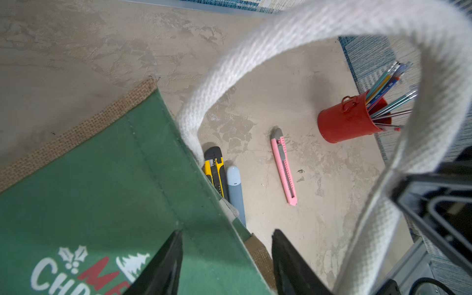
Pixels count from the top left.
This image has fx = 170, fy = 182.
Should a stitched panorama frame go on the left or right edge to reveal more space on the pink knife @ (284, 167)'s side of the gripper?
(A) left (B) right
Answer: B
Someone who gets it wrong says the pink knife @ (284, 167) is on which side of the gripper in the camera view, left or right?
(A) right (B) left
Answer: B
